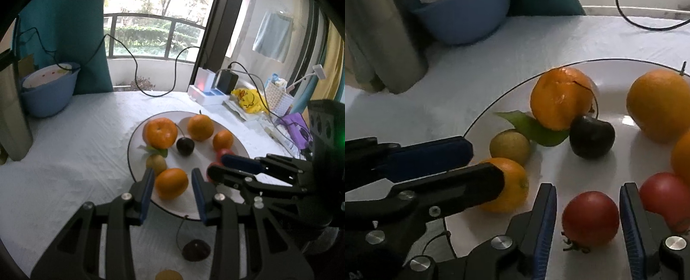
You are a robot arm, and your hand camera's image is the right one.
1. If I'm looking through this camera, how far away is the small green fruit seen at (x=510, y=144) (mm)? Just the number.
171
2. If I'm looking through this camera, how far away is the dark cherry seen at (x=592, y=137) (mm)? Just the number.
152
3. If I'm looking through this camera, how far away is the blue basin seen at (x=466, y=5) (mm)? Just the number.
300
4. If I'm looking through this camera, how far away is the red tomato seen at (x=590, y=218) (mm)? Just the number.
105
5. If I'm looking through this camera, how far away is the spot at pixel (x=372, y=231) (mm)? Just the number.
80
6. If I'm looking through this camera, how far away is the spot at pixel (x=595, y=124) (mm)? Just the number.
153
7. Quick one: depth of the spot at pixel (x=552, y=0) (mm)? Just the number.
321
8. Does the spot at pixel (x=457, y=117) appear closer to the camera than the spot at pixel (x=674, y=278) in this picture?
no
